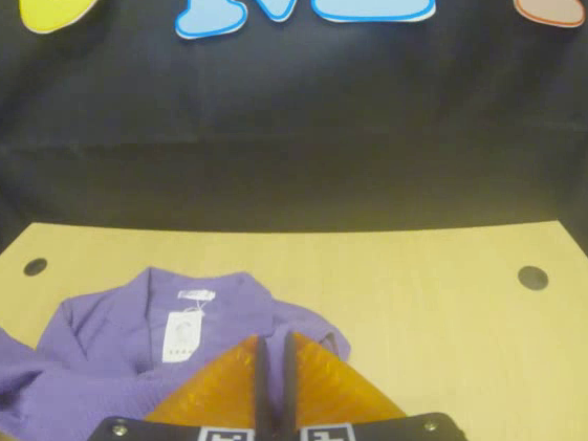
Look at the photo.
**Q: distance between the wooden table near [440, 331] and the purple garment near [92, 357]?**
42.6cm

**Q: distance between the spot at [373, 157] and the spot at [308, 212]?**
14.5cm

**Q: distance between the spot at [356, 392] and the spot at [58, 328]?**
43.5cm

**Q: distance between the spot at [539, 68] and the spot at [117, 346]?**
70.6cm

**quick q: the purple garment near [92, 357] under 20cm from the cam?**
no

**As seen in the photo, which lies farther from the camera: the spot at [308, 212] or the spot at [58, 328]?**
the spot at [308, 212]

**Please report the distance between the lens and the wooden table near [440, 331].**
35.9cm

